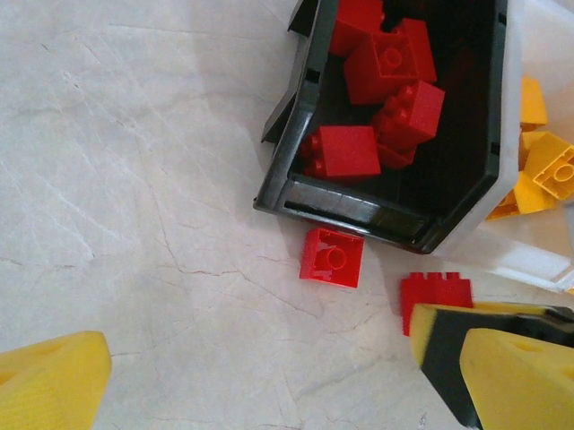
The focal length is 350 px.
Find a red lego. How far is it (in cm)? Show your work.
Location: (332, 253)
Endpoints: (303, 251), (359, 261)
Size in pixels = √((359 − 303)² + (261 − 251)²) = 57 px
True size ≈ 3.6 cm
Distance = focal length × true size / size in pixels = 350 × 3.6 / 57 = 22.1 cm
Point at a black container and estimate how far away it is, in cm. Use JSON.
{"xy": [469, 63], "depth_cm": 22.4}
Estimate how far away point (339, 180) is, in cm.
22.4
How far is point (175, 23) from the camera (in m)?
0.233
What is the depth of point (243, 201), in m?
0.226
